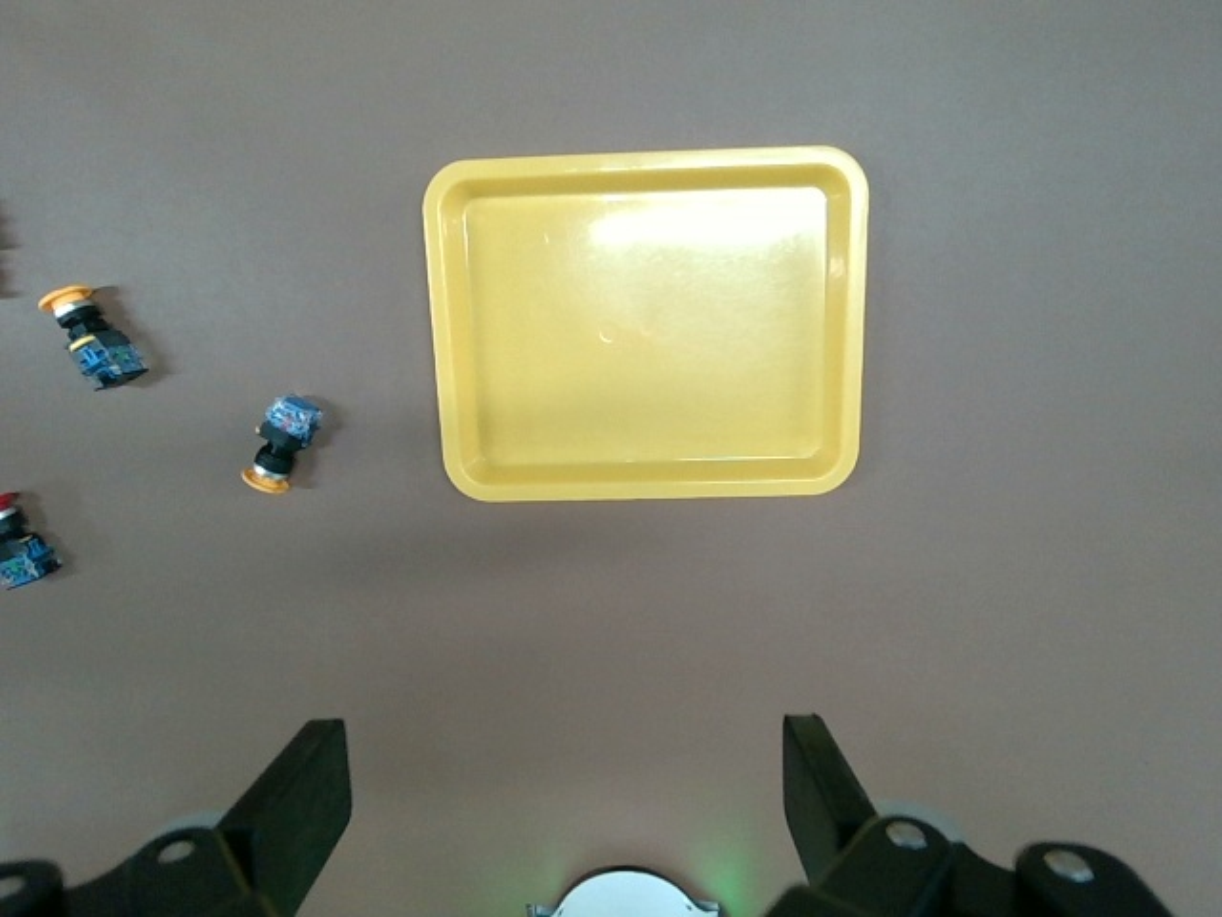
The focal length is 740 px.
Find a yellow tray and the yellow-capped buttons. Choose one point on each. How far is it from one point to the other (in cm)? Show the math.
Yellow tray: pixel (650, 325), depth ≈ 59.3 cm
Yellow-capped buttons: pixel (88, 335), depth ≈ 58.3 cm
Offset in the image plane ≈ 44.7 cm
Depth offset = 59.3 - 58.3 = 1.0 cm
Distance = √(offset in the image plane² + depth offset²) = √(44.7² + 1.0²) = 44.7 cm
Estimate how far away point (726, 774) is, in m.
0.682
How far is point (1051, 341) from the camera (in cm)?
58.1
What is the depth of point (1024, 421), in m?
0.596
